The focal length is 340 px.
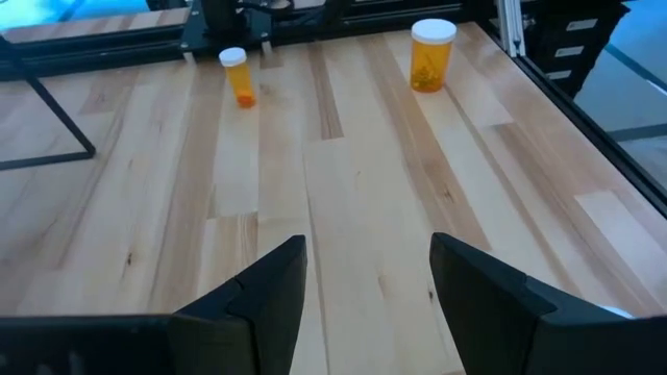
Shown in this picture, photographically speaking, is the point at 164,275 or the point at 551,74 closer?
the point at 164,275

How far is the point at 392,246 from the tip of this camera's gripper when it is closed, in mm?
155

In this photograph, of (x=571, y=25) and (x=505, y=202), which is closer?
(x=505, y=202)

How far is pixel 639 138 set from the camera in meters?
1.491

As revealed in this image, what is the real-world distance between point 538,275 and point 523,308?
210mm

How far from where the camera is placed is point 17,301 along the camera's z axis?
0.810 feet

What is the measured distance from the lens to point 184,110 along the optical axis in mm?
392

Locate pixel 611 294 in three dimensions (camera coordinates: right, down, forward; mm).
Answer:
(185, 69, 225)

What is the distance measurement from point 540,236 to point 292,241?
23.1 centimetres

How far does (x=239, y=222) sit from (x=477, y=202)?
0.658 ft

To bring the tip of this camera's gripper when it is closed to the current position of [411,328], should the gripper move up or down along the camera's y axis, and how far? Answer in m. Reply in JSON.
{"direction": "down", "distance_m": 0.070}

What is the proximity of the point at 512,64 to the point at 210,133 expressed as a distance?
372 mm

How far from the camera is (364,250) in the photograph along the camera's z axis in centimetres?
25.8

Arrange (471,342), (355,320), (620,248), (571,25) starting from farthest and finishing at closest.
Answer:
(571,25), (620,248), (355,320), (471,342)

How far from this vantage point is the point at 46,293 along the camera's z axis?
0.820 feet

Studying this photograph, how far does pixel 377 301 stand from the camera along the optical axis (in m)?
0.232

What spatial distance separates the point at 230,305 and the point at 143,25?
649mm

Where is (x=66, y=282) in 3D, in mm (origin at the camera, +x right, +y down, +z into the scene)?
(-207, 70, 255)

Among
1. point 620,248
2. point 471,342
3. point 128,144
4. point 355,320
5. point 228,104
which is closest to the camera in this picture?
point 471,342

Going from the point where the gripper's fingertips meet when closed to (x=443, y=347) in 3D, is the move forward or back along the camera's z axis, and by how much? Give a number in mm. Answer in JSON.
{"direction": "forward", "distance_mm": 100}

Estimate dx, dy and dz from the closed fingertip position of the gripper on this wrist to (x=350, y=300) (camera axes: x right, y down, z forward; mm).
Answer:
(-1, 57, 124)

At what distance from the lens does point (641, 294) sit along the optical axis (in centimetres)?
22.3

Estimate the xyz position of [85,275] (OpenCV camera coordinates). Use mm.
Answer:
(-194, 65, 258)

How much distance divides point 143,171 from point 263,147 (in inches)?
4.69

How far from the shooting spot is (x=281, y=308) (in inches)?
3.01

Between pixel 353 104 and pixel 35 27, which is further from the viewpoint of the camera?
pixel 35 27

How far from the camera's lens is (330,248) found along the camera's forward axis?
10.28 inches
